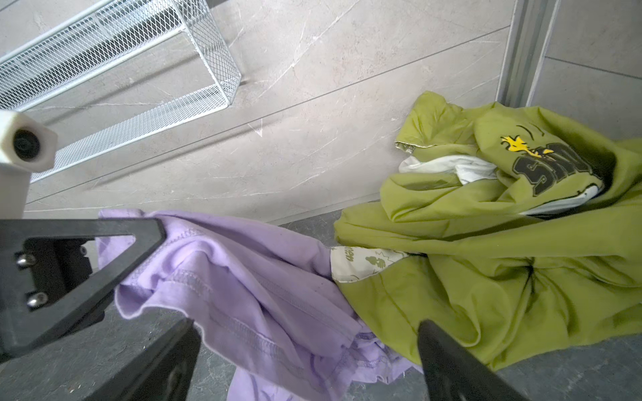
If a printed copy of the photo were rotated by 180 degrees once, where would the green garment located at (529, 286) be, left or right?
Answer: left
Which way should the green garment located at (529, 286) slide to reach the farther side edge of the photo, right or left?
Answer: left
